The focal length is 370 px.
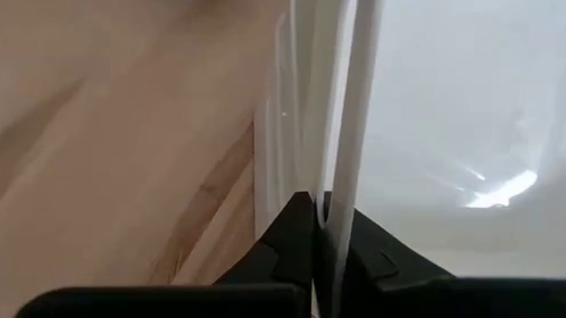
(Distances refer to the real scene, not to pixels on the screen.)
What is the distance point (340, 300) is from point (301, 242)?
0.016 meters

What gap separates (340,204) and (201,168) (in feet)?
0.436

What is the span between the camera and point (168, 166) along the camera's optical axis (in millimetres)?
198

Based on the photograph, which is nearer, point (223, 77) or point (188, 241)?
point (188, 241)

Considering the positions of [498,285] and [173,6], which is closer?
[498,285]

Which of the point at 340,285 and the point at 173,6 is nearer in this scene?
the point at 340,285

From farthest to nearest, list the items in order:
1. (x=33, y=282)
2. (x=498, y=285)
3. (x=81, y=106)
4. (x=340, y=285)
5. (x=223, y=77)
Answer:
1. (x=223, y=77)
2. (x=81, y=106)
3. (x=33, y=282)
4. (x=340, y=285)
5. (x=498, y=285)

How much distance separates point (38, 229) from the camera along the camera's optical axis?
6.88 inches

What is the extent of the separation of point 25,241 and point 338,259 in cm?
16.3

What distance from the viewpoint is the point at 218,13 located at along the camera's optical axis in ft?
0.750

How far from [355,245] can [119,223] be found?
0.149 m

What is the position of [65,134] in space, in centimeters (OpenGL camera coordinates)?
(-11.2, 1.3, -18.8)

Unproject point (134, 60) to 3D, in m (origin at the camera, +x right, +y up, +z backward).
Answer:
(-0.085, 0.056, -0.207)

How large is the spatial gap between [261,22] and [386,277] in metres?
0.208

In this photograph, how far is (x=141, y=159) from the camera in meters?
0.195

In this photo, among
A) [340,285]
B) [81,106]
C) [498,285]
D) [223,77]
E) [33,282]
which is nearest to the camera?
[498,285]

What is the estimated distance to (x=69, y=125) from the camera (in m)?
0.189

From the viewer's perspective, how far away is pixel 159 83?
8.18 inches

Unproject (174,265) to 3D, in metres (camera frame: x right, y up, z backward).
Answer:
(-0.055, -0.053, -0.188)

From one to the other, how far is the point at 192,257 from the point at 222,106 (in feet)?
0.280

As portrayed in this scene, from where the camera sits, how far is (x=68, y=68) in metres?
0.196

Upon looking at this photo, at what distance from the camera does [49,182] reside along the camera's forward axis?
0.593 feet

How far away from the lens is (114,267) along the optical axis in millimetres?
180
